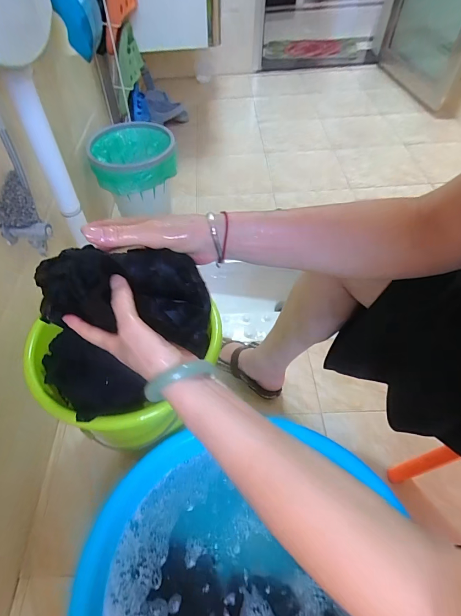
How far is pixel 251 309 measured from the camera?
1.16 m

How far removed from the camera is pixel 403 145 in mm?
1529

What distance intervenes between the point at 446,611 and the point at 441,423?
14.59 inches

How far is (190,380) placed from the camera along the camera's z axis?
27.7cm

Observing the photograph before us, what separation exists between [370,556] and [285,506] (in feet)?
0.17

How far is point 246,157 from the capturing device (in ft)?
4.79

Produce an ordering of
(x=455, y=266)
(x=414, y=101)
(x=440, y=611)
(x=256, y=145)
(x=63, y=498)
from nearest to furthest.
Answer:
(x=440, y=611) < (x=455, y=266) < (x=63, y=498) < (x=256, y=145) < (x=414, y=101)

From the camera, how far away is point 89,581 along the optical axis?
44.6 centimetres

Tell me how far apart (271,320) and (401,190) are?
83.7 centimetres

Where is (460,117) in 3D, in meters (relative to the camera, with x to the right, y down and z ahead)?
(0.988, -0.813, 1.574)

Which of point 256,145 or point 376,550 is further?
point 256,145

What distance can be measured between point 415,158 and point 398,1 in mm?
1422

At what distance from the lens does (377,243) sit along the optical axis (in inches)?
13.45

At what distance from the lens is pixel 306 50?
2193 mm

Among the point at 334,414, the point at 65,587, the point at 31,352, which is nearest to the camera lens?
the point at 31,352

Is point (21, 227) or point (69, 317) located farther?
point (21, 227)

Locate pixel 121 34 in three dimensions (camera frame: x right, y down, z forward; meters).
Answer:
(-0.350, -0.854, 1.097)

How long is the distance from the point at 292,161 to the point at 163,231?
4.308 ft

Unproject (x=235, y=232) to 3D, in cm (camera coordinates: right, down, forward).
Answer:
(0.4, -7.3, 33.6)

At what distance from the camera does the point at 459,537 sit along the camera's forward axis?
2.030ft

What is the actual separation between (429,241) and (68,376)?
476mm

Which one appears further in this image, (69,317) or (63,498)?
(63,498)

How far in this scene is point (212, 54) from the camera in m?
1.96
